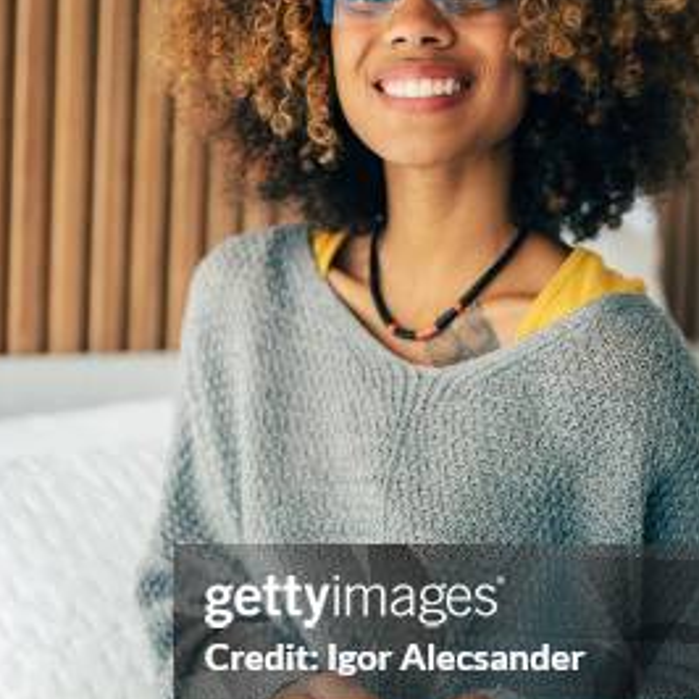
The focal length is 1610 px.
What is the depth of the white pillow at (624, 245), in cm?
217.2
